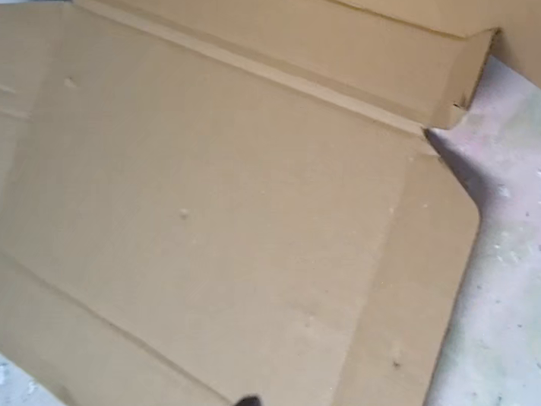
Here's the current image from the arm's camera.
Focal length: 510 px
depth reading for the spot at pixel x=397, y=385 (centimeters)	25.8
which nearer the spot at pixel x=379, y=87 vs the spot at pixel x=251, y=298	spot at pixel x=379, y=87
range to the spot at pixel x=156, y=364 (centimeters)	34.7
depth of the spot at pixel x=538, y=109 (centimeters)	21.9
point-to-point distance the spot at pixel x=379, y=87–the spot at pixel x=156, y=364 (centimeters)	19.4
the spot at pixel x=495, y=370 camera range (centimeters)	23.2
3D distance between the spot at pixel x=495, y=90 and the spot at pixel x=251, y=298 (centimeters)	16.8
